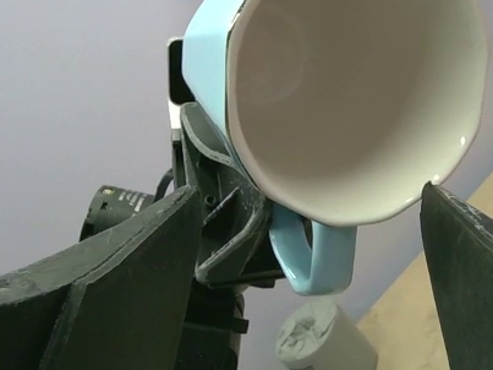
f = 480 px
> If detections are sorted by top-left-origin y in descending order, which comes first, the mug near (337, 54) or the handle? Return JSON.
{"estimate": "the handle"}
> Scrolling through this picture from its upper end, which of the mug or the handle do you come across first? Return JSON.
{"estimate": "the mug"}
